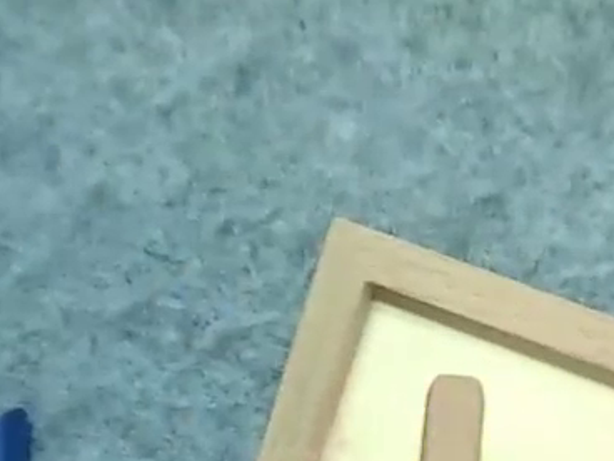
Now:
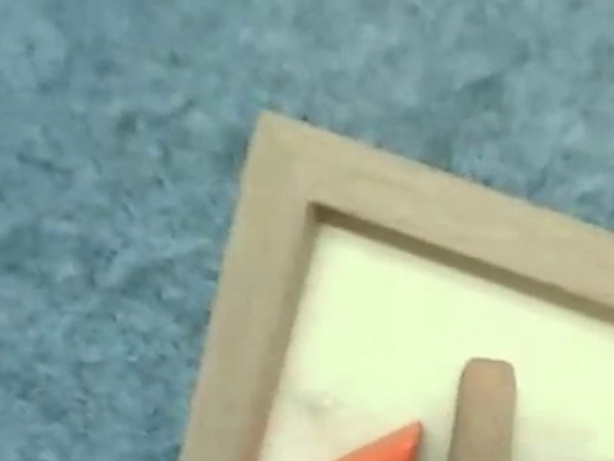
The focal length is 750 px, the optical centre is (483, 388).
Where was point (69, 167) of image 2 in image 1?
[181, 260]
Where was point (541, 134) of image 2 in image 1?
[534, 235]
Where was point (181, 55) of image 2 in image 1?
[270, 181]
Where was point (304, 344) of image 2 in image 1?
[348, 394]
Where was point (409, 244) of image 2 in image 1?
[432, 315]
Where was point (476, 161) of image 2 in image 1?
[485, 254]
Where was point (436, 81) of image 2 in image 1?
[456, 198]
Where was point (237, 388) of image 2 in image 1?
[295, 425]
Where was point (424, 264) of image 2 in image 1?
[444, 331]
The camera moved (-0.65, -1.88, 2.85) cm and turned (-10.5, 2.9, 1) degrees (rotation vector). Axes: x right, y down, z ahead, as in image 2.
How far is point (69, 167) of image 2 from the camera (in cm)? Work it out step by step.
Same point in image 1: (181, 260)
Lens distortion: small
Corrected for the turn = (181, 260) rotated by (10.5, -2.9, -1) degrees = (116, 114)
Parallax in y = 114 − 167 = -53 px
Pixels from centre = 114 − 388 = -274 px
Depth = (focal length × move down − pixels from centre × move ahead) / parallax = (750 × (-1.88) − (-274) × 2.85) / (-53) = (-1410 − (-780.9)) / (-53) = -629.1 / (-53) = 11.9 cm
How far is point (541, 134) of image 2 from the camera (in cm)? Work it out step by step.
Same point in image 1: (534, 235)
Lens distortion: small
Corrected for the turn = (534, 235) rotated by (10.5, -2.9, -1) degrees = (494, 84)
Parallax in y = 84 − 134 = -50 px
Pixels from centre = 84 − 388 = -304 px
Depth = (focal length × move down − pixels from centre × move ahead) / parallax = (750 × (-1.88) − (-304) × 2.85) / (-50) = (-1410 − (-866.4)) / (-50) = -543.6 / (-50) = 10.9 cm
